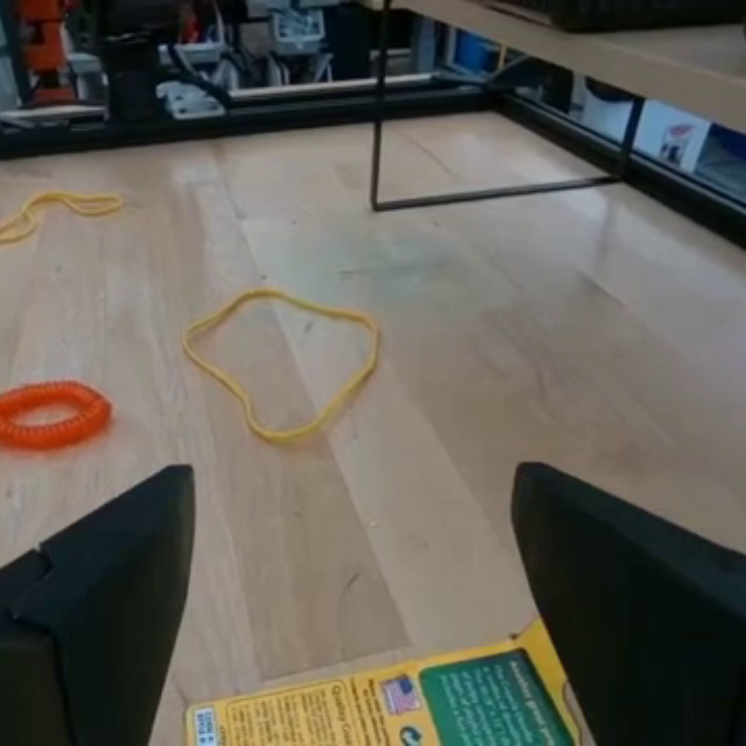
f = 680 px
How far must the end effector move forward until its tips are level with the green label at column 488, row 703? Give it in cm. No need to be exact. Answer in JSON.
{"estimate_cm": 5}
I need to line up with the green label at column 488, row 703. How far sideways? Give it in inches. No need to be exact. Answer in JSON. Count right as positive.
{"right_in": 2}
